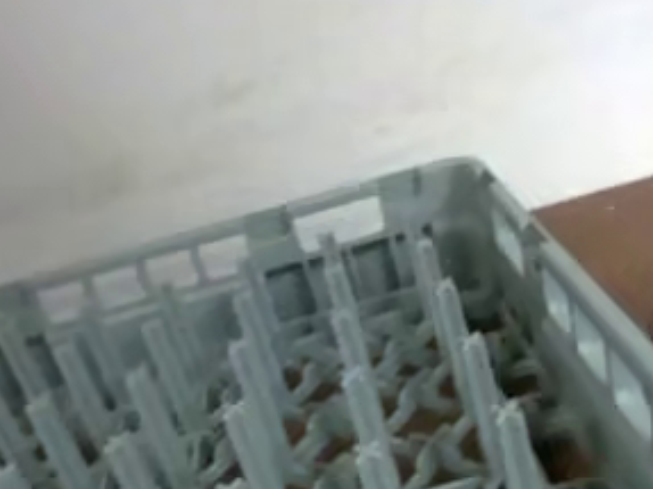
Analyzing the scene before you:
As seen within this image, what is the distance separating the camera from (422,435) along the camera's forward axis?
37.6cm

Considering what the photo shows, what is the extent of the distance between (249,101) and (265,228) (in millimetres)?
130

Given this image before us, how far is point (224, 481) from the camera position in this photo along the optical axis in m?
0.416

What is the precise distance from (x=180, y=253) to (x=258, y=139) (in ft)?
0.430

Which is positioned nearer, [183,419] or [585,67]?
[183,419]

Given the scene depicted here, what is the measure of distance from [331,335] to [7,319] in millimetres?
228

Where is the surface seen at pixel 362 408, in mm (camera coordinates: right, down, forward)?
(17, 76, 342)

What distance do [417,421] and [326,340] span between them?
11.6 cm

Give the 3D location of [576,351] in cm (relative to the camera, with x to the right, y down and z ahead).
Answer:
(11.6, 4.9, 33.6)

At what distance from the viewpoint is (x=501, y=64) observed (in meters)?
0.594

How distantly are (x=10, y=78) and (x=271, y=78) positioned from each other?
0.201m

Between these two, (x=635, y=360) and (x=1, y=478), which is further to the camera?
(x=1, y=478)

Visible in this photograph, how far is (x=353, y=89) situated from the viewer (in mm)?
596

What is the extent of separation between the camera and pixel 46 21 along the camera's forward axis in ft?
1.853

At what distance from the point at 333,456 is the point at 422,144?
0.298 meters

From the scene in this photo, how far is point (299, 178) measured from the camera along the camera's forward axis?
24.42 inches

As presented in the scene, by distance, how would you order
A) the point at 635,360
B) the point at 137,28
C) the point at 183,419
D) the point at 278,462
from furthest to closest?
the point at 137,28, the point at 183,419, the point at 278,462, the point at 635,360

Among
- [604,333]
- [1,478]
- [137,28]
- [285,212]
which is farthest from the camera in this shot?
[137,28]

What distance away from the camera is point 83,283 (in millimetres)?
524

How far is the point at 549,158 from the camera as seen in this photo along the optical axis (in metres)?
0.625

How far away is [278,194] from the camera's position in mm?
624

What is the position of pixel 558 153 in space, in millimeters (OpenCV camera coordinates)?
(200, -78, 625)

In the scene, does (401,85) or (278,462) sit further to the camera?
(401,85)
